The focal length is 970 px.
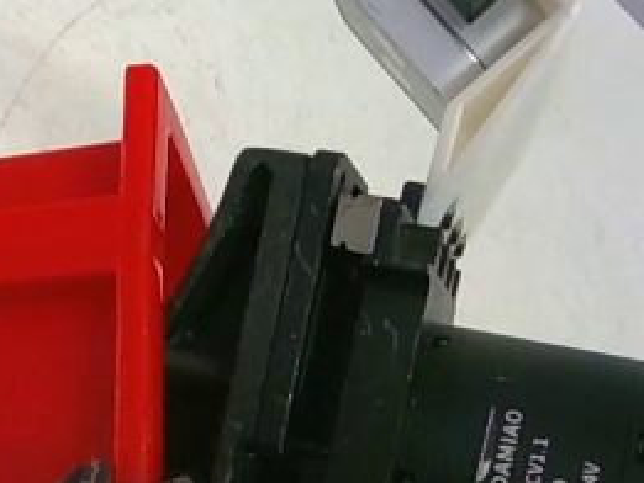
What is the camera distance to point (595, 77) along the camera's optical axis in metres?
0.770

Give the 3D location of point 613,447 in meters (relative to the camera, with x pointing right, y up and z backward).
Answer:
(0.046, -0.033, -0.160)

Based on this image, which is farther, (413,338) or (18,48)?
(18,48)

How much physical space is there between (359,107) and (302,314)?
0.340m

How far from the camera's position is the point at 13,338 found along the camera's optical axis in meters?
0.154

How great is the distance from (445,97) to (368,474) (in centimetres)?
7.1

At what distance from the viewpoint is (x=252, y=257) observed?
0.169 meters

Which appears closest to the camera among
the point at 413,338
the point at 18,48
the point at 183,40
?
the point at 413,338

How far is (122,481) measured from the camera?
0.131 metres

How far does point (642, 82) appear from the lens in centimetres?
85.1

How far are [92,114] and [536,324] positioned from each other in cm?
30.9

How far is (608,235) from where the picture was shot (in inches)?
27.17

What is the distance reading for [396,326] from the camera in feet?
0.504

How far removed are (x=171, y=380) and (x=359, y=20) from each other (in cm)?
7.6

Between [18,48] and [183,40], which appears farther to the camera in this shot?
[183,40]

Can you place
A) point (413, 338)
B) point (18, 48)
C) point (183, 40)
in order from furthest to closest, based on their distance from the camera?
point (183, 40), point (18, 48), point (413, 338)

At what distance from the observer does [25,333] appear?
15.4cm

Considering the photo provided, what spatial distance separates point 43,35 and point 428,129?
9.80 inches

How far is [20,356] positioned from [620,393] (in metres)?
0.099

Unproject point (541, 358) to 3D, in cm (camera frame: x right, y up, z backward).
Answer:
(3.7, -2.0, -17.3)

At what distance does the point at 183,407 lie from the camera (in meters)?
0.167

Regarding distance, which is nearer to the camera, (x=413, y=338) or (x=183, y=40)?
(x=413, y=338)

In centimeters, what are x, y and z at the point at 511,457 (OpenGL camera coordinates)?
(3.0, -3.5, -16.0)
